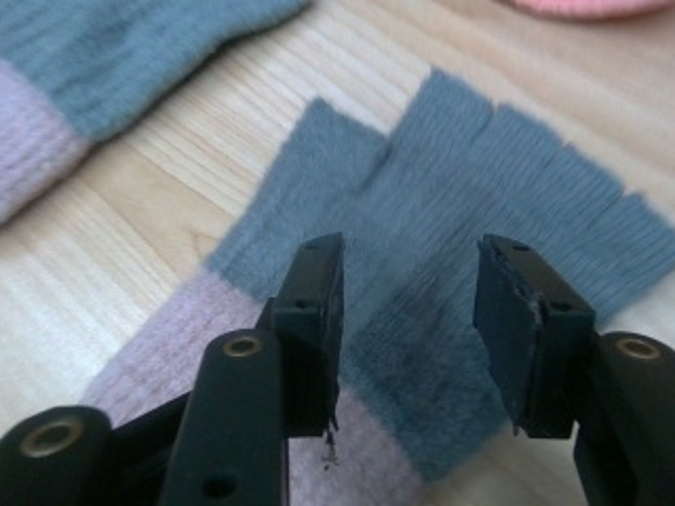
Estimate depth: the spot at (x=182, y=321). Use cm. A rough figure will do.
~14 centimetres
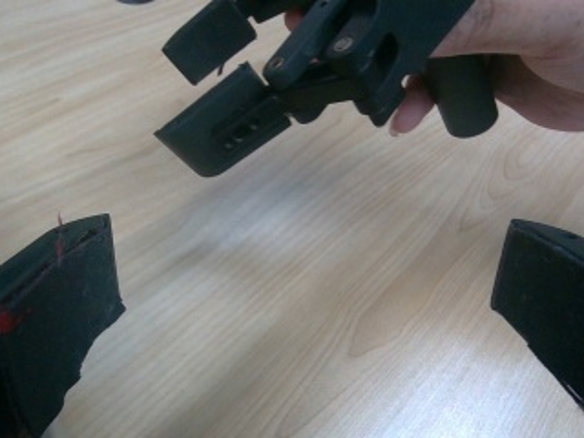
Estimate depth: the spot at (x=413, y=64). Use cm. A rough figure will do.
~12 centimetres
